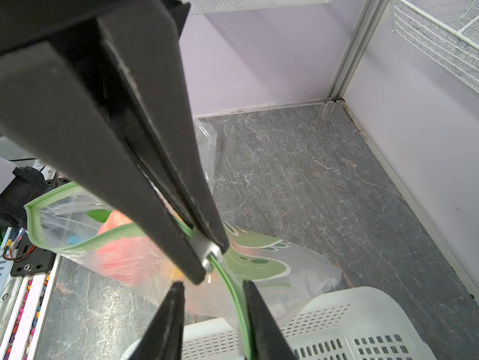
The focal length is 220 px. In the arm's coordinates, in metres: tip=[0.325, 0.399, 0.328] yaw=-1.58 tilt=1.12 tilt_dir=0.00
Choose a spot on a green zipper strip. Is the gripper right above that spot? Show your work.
Green zipper strip: at (237, 306)
Where the gripper would land: (216, 332)
Gap right in the image ≈ 0.010 m
Gap up in the image ≈ -0.005 m (measured parallel to the ground, though from here the point appears above the landing spot)
Image right, in the arm's axes = (cos(yaw), sin(yaw)) = (cos(-1.58), sin(-1.58)) = (-0.009, -1.000)
Image up, in the arm's axes = (-sin(yaw), cos(yaw)) = (1.000, -0.009)
Move = gap right * image right + gap up * image up = 0.010 * (-0.009, -1.000) + (-0.005) * (1.000, -0.009) = (-0.005, -0.010) m
Target = tip + move = (0.325, 0.399) + (-0.005, -0.010) = (0.320, 0.389) m
Length of the move = sqrt((-0.005)^2 + (-0.010)^2) = 0.011 m
Lined up (within 0.02 m)? 0.011 < 0.02, so yes
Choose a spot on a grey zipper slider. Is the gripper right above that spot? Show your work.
Grey zipper slider: at (205, 249)
Where the gripper would land: (216, 332)
Gap right in the image ≈ -0.001 m
Gap up in the image ≈ 0.012 m
Image right, in the arm's axes = (cos(yaw), sin(yaw)) = (cos(-1.58), sin(-1.58)) = (-0.009, -1.000)
Image up, in the arm's axes = (-sin(yaw), cos(yaw)) = (1.000, -0.009)
Move = gap right * image right + gap up * image up = -0.001 * (-0.009, -1.000) + 0.012 * (1.000, -0.009) = (0.012, 0.001) m
Target = tip + move = (0.325, 0.399) + (0.012, 0.001) = (0.337, 0.400) m
Length of the move = sqrt(0.012^2 + 0.001^2) = 0.012 m
Lined up (within 0.02 m)? 0.012 < 0.02, so yes
